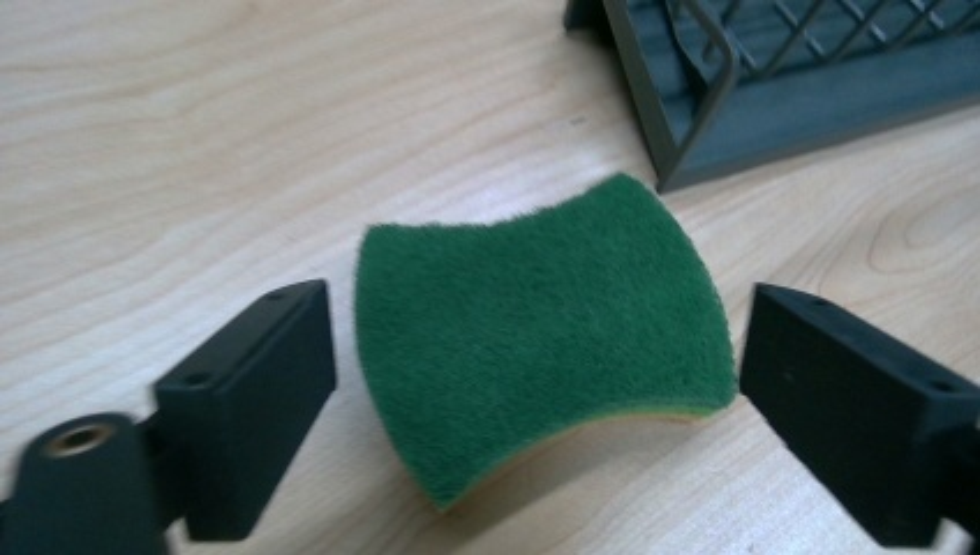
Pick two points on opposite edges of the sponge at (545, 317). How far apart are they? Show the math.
True span ≈ 10.0 cm
Endpoints: (369, 382), (701, 261)
Span in the image = √((701 - 369)² + (382 - 261)²) = 353 px
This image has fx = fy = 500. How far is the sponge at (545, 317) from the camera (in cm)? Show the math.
Depth = focal length · true span / span in the image = 500 · 10.0 / 353 = 14.2 cm
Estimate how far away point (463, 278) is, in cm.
13.7
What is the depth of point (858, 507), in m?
0.070
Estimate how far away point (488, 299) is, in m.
0.135
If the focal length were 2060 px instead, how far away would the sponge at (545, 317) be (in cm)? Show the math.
Depth = focal length · true span / span in the image = 2060 · 10.0 / 353 = 58.4 cm
